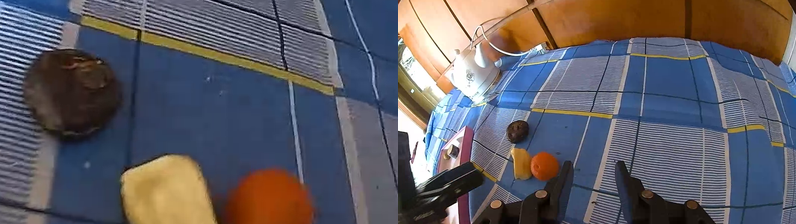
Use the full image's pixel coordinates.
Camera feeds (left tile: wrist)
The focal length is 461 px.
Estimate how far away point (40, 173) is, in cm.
18.8
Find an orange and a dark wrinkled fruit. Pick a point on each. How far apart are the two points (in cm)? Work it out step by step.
Orange: pixel (270, 212), depth ≈ 18.3 cm
Dark wrinkled fruit: pixel (73, 92), depth ≈ 19.0 cm
Gap across the image ≈ 9.6 cm
Depth gap = 19.0 - 18.3 = 0.7 cm
Distance = √(gap across the image² + depth gap²) = √(9.6² + 0.7²) = 9.6 cm
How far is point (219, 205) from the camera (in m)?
0.21
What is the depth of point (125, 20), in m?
0.25
